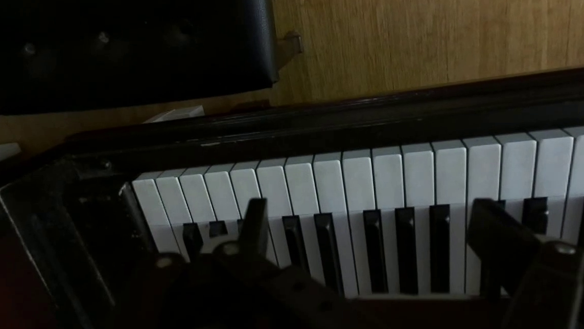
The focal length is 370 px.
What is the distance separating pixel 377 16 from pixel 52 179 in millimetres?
832

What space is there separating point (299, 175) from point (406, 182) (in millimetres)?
86

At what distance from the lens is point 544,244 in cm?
11.8

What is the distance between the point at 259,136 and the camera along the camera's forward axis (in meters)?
0.32

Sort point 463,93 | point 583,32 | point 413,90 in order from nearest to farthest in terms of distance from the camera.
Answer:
point 463,93 → point 413,90 → point 583,32

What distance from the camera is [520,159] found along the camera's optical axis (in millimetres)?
275

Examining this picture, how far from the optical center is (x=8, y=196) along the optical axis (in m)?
0.29

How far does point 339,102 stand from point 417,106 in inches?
2.80

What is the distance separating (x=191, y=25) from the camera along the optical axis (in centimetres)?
55.1

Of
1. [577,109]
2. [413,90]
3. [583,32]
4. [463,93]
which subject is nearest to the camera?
[577,109]

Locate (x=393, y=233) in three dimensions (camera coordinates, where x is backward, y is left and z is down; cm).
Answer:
(-31.6, -8.6, 5.8)

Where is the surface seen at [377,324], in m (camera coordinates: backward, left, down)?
(-0.075, -0.017, 0.032)

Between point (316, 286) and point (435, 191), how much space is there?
0.23 m

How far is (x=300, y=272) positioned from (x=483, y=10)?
1.00 meters

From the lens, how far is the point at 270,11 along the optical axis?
54.9cm

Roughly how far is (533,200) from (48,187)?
40.0 cm

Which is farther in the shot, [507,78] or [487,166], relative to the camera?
[507,78]

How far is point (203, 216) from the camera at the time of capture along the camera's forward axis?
1.113 ft

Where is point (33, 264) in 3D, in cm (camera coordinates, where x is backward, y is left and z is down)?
(-31.2, 21.4, 8.3)

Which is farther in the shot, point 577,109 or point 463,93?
point 463,93

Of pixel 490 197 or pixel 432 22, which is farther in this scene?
pixel 432 22

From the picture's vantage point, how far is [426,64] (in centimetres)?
96.4

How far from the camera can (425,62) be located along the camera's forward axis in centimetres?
96.2
